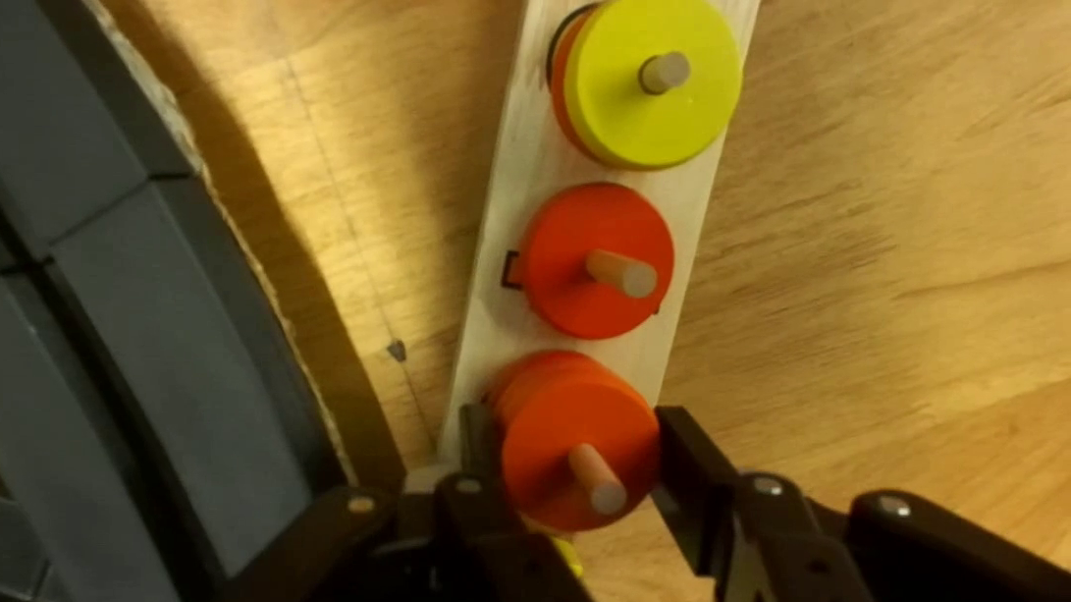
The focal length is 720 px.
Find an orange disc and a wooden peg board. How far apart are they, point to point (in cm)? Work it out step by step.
Orange disc: at (597, 217), depth ≈ 16.3 cm
Wooden peg board: at (541, 165), depth ≈ 16.8 cm
Offset across the image ≈ 1.8 cm
Depth offset = 16.8 − 16.3 = 0.5 cm
Total distance = √(offset across the image² + depth offset²) = √(1.8² + 0.5²) = 1.9 cm
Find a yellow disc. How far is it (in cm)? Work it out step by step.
Location: (645, 131)
Edge pixels: (564, 84), (740, 84)
Span in the image = 740 − 564 = 176 px
Actual span ≈ 3.6 cm
Depth = focal length × actual span / span in the image = 720 × 3.6 / 176 = 14.7 cm
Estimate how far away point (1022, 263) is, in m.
0.200
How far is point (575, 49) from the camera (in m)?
0.146
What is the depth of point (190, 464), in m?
0.149
